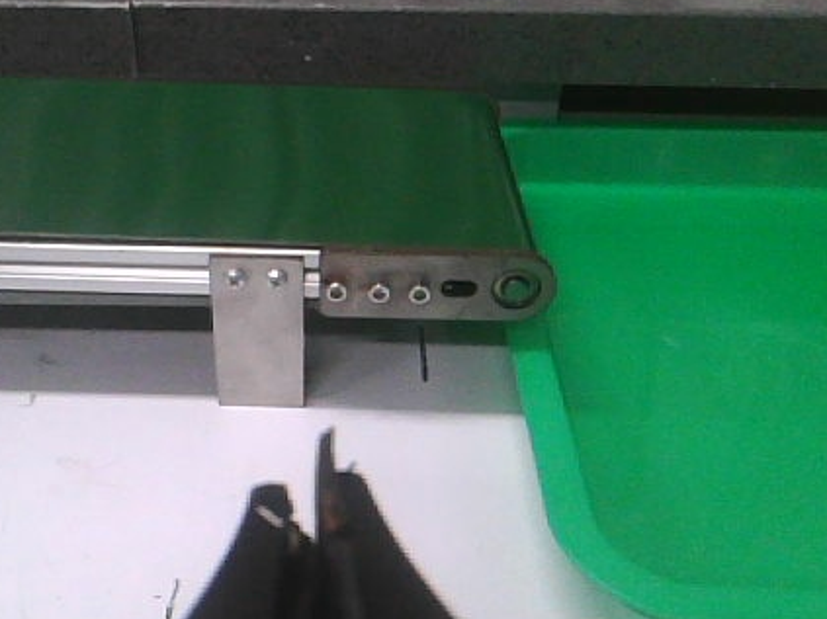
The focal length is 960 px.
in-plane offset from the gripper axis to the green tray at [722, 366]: right by 16.7 centimeters, then down by 9.4 centimeters
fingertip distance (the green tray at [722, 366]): 32.0 centimeters
